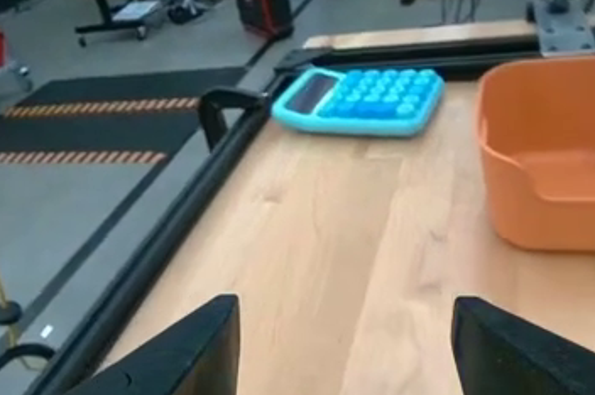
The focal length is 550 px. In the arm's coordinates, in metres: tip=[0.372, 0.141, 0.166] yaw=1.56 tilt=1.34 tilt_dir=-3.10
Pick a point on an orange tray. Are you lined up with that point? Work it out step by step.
Orange tray: at (573, 215)
Going straight down, the gripper lands: below the picture
Gap right in the picture ≈ 0.125 m
Gap up in the picture ≈ 0.194 m
Picture right, in the arm's axes = (cos(yaw), sin(yaw)) = (cos(1.56), sin(1.56)) = (0.011, 1.000)
Picture up, in the arm's axes = (-sin(yaw), cos(yaw)) = (-1.000, 0.011)
Move = gap right * picture right + gap up * picture up = 0.125 * (0.011, 1.000) + 0.194 * (-1.000, 0.011) = (-0.193, 0.127) m
Target = tip + move = (0.372, 0.141) + (-0.193, 0.127) = (0.179, 0.268) m
Distance to move = sqrt((-0.193)^2 + 0.127^2) = 0.231 m
Lined up (within 0.02 m)? 0.231 >= 0.02, so no
